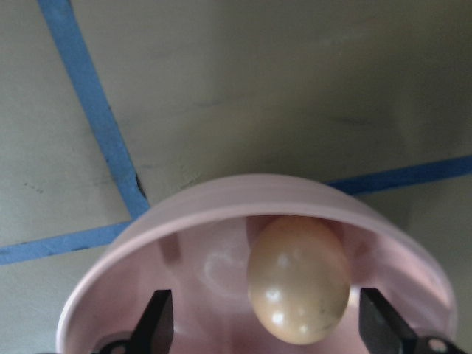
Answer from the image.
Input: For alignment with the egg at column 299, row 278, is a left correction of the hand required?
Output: no
